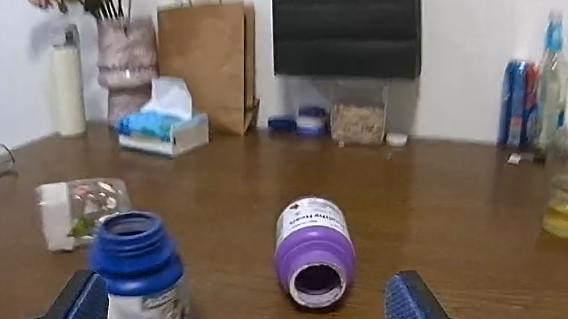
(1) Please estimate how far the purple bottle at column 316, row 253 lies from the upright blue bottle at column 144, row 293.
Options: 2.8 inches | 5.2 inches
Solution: 5.2 inches
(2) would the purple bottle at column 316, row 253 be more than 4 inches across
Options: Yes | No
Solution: No
